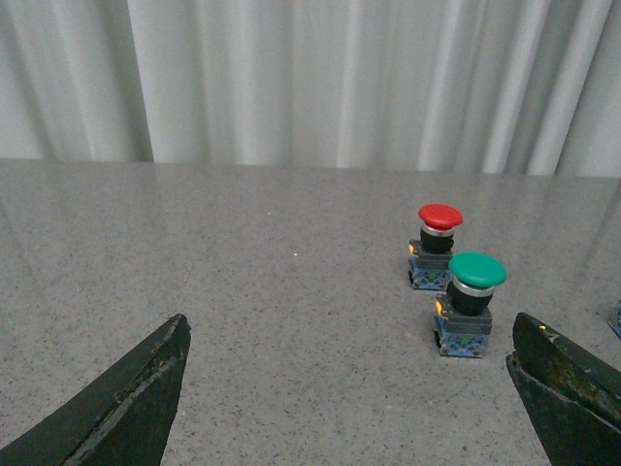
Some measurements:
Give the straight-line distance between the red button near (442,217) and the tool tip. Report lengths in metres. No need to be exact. 0.26
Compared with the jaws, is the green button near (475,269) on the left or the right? right
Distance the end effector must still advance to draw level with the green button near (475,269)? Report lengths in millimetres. 138
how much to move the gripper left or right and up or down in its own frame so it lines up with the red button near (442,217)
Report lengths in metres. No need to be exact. 0.11 right, 0.08 down
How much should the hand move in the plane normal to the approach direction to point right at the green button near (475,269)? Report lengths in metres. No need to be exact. 0.10 right, 0.08 down
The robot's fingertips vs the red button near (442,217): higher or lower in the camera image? lower
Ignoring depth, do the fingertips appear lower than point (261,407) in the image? no
